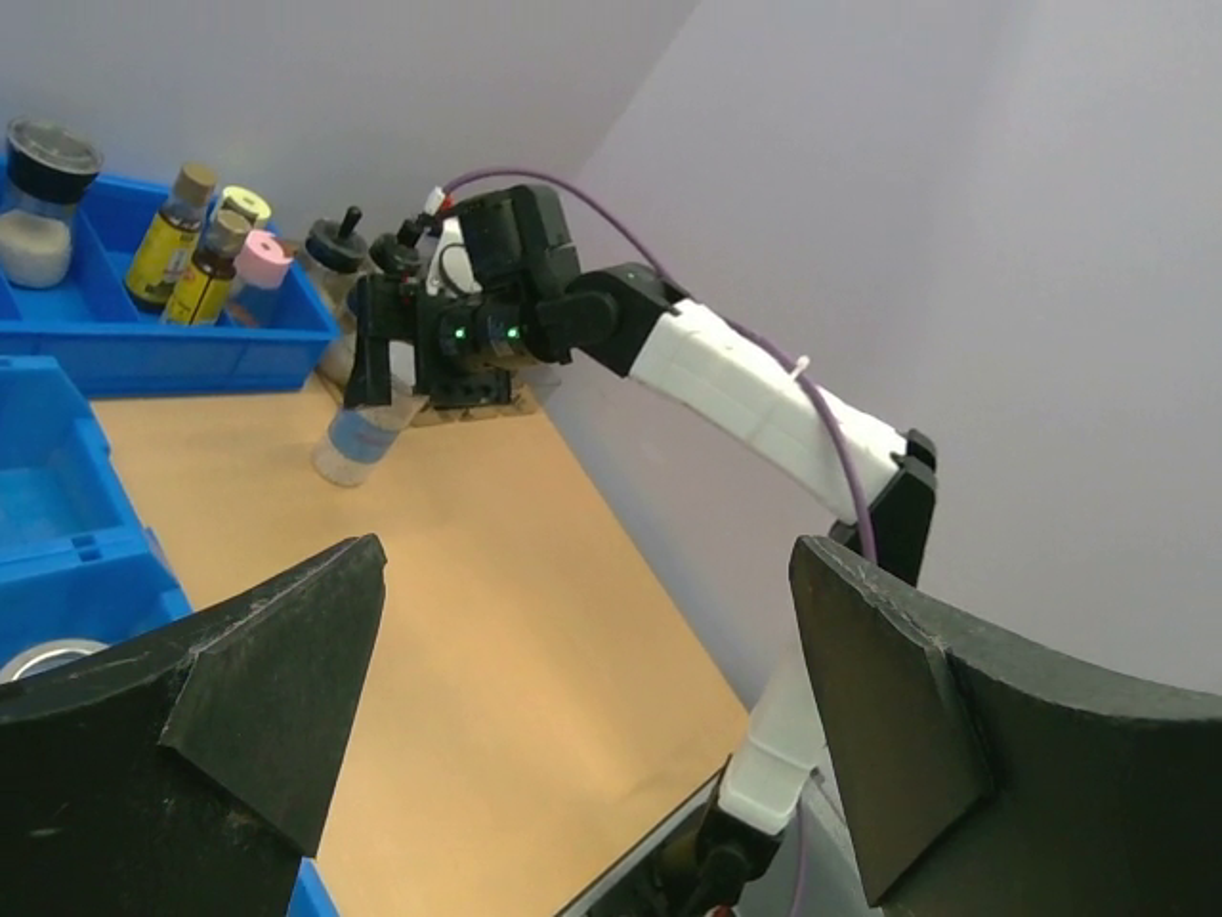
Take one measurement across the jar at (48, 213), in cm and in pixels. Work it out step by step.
True size ≈ 13.3 cm
Edge pixels: (42, 286), (56, 124)
Size in pixels = sqrt((56 - 42)^2 + (286 - 124)^2) = 163 px
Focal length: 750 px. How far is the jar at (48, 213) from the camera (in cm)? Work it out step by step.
Depth = focal length * true size / size in pixels = 750 * 13.3 / 163 = 61.2 cm
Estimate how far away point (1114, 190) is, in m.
0.67
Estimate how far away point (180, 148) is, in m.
0.69
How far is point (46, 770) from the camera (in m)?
0.06
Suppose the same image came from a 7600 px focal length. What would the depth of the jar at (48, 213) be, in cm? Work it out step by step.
Depth = focal length * true size / size in pixels = 7600 * 13.3 / 163 = 620.1 cm
